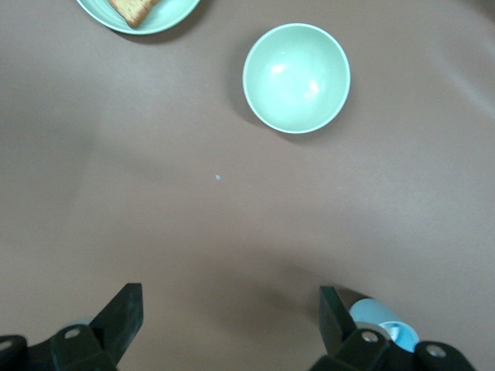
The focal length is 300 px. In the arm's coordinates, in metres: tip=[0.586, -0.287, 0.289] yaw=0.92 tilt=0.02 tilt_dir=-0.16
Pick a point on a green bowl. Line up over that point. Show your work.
Green bowl: at (296, 73)
Where the gripper would land: (241, 209)
Offset right in the picture ≈ 0.082 m
Offset up in the picture ≈ 0.192 m
Picture right, in the arm's axes = (cos(yaw), sin(yaw)) = (cos(0.92), sin(0.92)) = (0.606, 0.796)
Picture up, in the arm's axes = (-sin(yaw), cos(yaw)) = (-0.796, 0.606)
Move = offset right × picture right + offset up × picture up = 0.082 × (0.606, 0.796) + 0.192 × (-0.796, 0.606) = (-0.103, 0.182) m
New position = tip + move = (0.586, -0.287) + (-0.103, 0.182) = (0.483, -0.105) m
Length of the move = √((-0.103)² + 0.182²) = 0.209 m
Lined up already (within 0.02 m)? 0.209 ≥ 0.02, so no
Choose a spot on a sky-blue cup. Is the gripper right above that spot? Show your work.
Sky-blue cup: at (370, 311)
Where the gripper would land: (241, 209)
Offset right in the picture ≈ 0.185 m
Offset up in the picture ≈ -0.149 m
Picture right, in the arm's axes = (cos(yaw), sin(yaw)) = (cos(0.92), sin(0.92)) = (0.606, 0.796)
Picture up, in the arm's axes = (-sin(yaw), cos(yaw)) = (-0.796, 0.606)
Move = offset right × picture right + offset up × picture up = 0.185 × (0.606, 0.796) + (-0.149) × (-0.796, 0.606) = (0.231, 0.057) m
New position = tip + move = (0.586, -0.287) + (0.231, 0.057) = (0.817, -0.230) m
Length of the move = √(0.231² + 0.057²) = 0.238 m
Lined up (within 0.02 m)? 0.238 ≥ 0.02, so no
